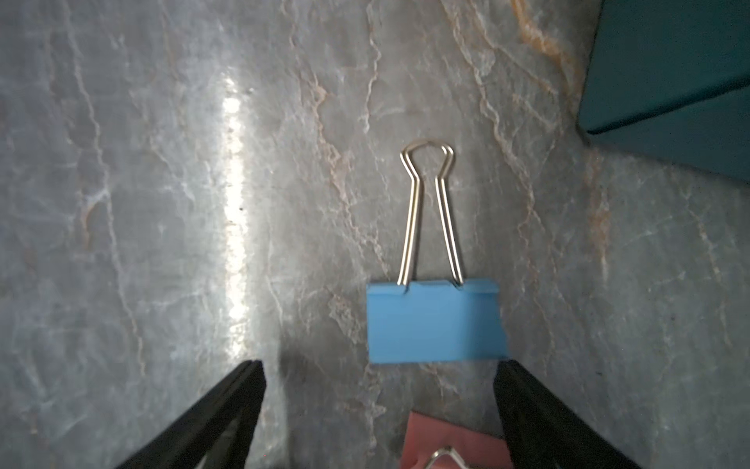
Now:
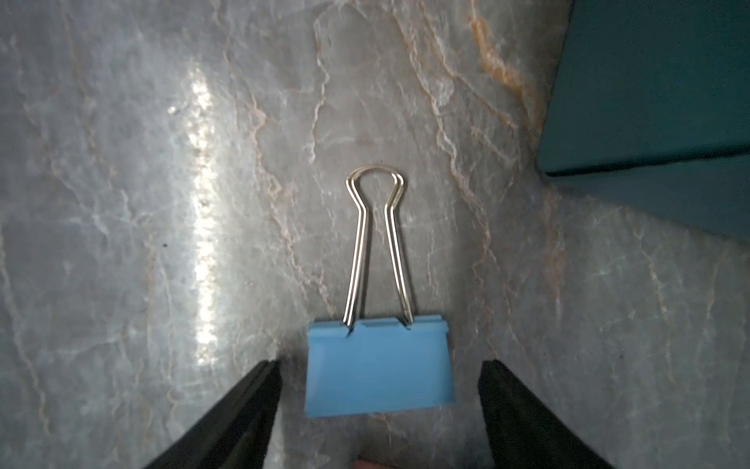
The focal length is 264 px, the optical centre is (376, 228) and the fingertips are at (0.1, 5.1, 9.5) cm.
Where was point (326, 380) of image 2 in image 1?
[384, 333]
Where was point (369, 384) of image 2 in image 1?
[425, 334]
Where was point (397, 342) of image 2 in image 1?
[448, 301]
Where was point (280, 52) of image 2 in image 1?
[337, 35]
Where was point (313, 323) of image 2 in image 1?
[370, 282]
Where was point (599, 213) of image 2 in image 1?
[643, 174]
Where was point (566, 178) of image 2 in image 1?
[606, 135]
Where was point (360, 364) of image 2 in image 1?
[416, 315]
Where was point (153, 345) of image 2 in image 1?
[230, 299]
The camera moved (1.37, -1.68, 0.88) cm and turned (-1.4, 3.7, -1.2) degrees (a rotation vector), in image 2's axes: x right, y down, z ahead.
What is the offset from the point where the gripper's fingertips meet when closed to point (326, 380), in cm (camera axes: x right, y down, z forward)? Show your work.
In image 1: (384, 333)
Lens distortion: small
Corrected for the turn = (384, 333) rotated by (1.4, -3.7, 1.2) degrees = (365, 326)
Shift in y = 326 − 380 = -54 px
Pixels from centre = 326 − 228 = 98 px
Depth = (focal length × move down − pixels from centre × move ahead) / shift = (264 × (-1.68) − 98 × 0.88) / (-54) = (-443.52 − 86.24) / (-54) = -529.76 / (-54) = 9.8 cm
Right of the camera ≈ -1.9 cm
Down from the camera ≈ 5.3 cm
Offset = (right, down, depth) − fingertips = (-1.9, 5.3, 9.8) − (0.1, 5.1, 9.5) = (-2.0, 0.2, 0.3) cm
Between the fingers? yes
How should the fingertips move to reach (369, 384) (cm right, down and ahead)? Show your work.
In image 1: (425, 334)
Lens distortion: small
Corrected for the turn = (425, 334) rotated by (1.4, -3.7, 1.2) degrees = (405, 326)
Shift in y = 326 − 384 = -58 px
Pixels from centre = 326 − 228 = 98 px
Depth = (focal length × move down − pixels from centre × move ahead) / shift = (264 × (-1.68) − 98 × 0.88) / (-58) = (-443.52 − 86.24) / (-58) = -529.76 / (-58) = 9.1 cm
Right of the camera ≈ -0.2 cm
Down from the camera ≈ 5.1 cm
Offset = (right, down, depth) − fingertips = (-0.2, 5.1, 9.1) − (0.1, 5.1, 9.5) = (-0.3, 0.0, -0.4) cm
Between the fingers? yes
